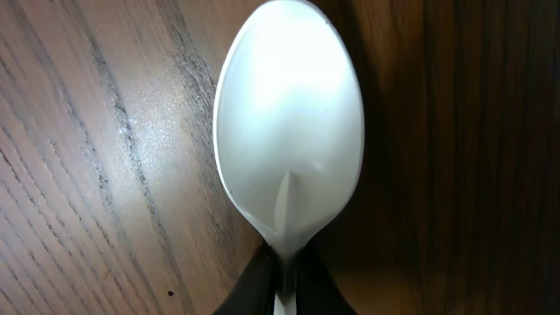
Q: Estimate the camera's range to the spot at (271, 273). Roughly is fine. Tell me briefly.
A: From the viewpoint of this photo, the spot at (271, 273) is 77 mm away.
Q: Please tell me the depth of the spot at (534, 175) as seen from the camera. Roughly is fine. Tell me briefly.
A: The distance between the lens and the spot at (534, 175) is 88 mm.
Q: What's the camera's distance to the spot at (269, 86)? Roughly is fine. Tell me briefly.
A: Along the camera's viewing axis, the spot at (269, 86) is 73 mm out.
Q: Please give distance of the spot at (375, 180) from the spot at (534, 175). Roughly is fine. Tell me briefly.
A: As the crow flies, the spot at (375, 180) to the spot at (534, 175) is 50 mm.
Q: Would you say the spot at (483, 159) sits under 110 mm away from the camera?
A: yes
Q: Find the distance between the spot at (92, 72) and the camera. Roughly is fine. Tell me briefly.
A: Relative to the camera, the spot at (92, 72) sits at a depth of 76 mm.
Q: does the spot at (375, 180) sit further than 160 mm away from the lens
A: no
